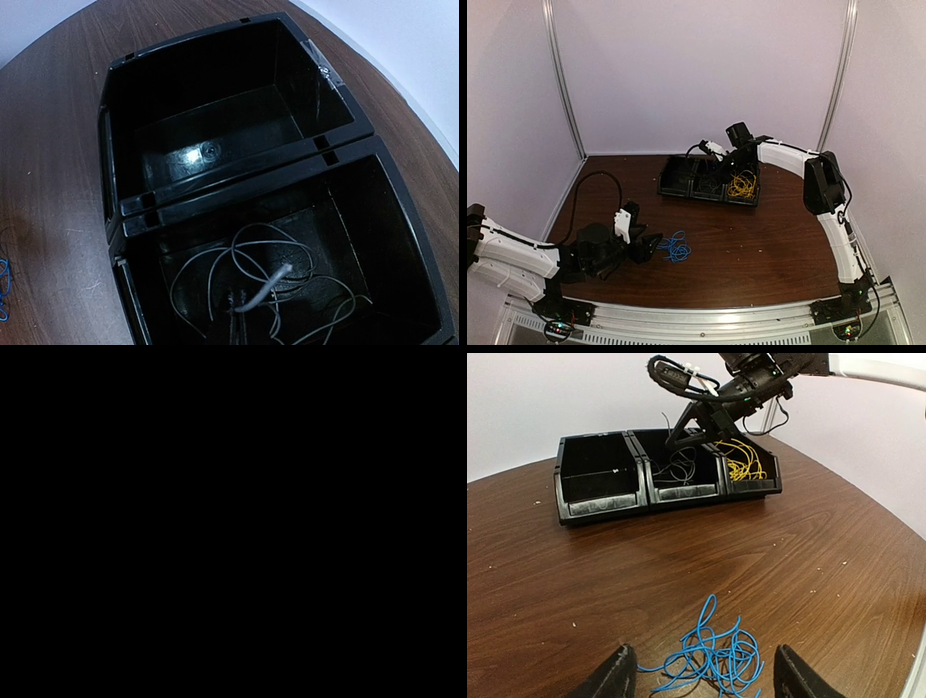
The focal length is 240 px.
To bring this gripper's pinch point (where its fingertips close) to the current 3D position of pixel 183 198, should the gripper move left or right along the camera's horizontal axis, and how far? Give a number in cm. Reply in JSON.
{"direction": "left", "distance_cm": 2.5}

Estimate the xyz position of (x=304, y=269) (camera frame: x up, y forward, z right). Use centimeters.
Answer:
(-7.2, 16.2, 5.2)

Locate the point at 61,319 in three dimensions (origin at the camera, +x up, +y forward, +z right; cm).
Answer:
(-13.8, 15.7, -15.9)

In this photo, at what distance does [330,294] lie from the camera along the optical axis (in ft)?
0.501

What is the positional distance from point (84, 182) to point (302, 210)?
0.201 meters

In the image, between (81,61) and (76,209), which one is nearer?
(76,209)

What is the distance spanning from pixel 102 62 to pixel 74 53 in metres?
0.087

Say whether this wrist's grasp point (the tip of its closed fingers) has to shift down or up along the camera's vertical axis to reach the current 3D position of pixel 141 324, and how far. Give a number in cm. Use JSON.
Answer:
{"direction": "down", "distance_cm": 3.8}

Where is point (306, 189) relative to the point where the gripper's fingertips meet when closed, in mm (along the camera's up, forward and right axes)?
(44, 40, 40)

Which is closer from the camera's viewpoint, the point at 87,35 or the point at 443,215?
the point at 443,215

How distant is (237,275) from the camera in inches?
6.52

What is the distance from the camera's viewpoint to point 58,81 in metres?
0.275

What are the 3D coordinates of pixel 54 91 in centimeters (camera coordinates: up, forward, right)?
(11.3, 26.8, -25.4)

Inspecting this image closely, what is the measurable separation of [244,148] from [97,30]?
33.6 centimetres

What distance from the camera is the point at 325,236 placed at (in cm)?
17.0

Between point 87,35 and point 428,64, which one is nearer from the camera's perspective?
point 428,64

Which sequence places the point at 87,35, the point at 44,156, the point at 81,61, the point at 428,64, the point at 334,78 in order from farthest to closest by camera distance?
the point at 87,35 > the point at 81,61 > the point at 44,156 > the point at 428,64 > the point at 334,78

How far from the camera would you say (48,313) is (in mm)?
159

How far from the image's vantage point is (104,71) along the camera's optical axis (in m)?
0.265

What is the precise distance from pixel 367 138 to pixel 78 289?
24.8cm

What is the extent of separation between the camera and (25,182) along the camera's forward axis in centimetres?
21.6

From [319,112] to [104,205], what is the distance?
0.166 meters

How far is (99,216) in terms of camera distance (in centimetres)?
19.4

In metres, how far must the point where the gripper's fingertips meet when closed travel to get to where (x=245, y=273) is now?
0.076

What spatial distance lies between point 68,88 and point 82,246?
0.215 metres

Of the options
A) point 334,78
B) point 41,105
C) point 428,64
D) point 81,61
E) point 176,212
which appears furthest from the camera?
point 81,61

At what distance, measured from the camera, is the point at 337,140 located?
11.4 centimetres
